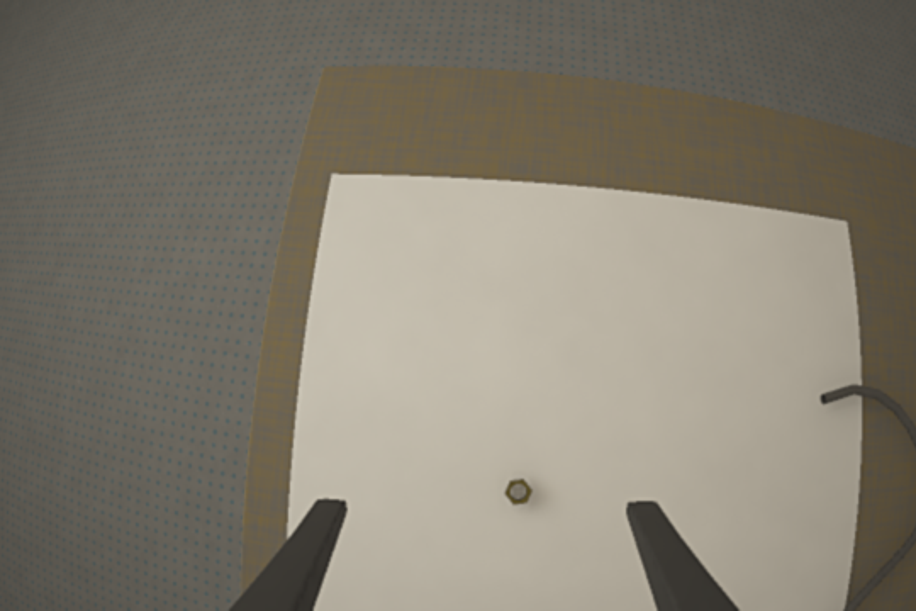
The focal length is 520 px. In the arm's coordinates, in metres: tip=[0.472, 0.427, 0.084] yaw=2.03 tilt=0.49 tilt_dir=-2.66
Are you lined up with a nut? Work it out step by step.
Nut: at (523, 499)
Spot straight below the gripper: (489, 460)
Error right in the picture ≈ 0.019 m
Error up in the picture ≈ -0.020 m
Picture right, in the arm's axes = (cos(yaw), sin(yaw)) = (cos(2.03), sin(2.03)) = (-0.443, 0.896)
Picture up, in the arm's axes = (-sin(yaw), cos(yaw)) = (-0.896, -0.443)
Move = error right * picture right + error up * picture up = 0.019 * (-0.443, 0.896) + (-0.020) * (-0.896, -0.443) = (0.010, 0.026) m
Target = tip + move = (0.472, 0.427) + (0.010, 0.026) = (0.482, 0.453) m
Distance to move = sqrt(0.010^2 + 0.026^2) = 0.028 m
Lined up (within 0.02 m)? 0.028 >= 0.02, so no
